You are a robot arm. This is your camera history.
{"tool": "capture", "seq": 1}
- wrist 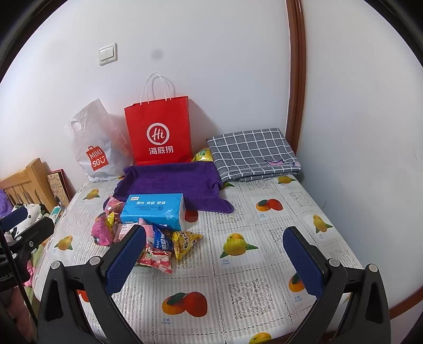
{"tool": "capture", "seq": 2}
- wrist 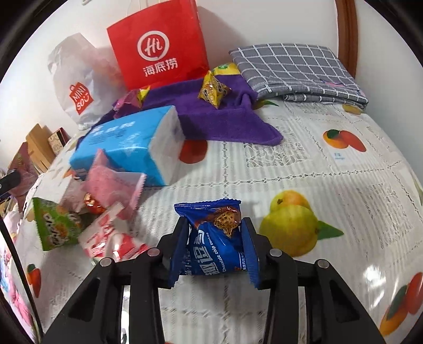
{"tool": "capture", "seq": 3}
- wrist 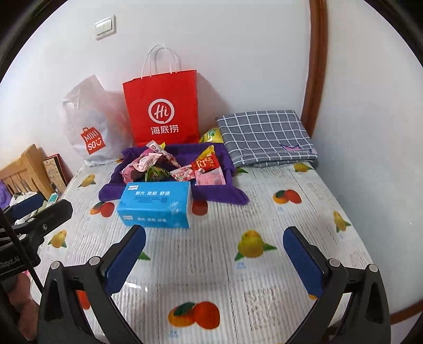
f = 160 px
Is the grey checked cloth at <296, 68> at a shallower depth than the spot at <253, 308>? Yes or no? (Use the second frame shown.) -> no
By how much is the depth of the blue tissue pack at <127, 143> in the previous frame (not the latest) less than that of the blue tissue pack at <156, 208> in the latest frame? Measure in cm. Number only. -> 15.4
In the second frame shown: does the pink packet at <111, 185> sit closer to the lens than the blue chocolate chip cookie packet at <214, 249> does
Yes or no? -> no
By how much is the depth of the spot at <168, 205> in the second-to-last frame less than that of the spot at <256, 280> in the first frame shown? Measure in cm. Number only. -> 11.2
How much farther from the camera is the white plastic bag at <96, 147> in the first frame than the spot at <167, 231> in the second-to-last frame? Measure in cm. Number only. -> 35.0
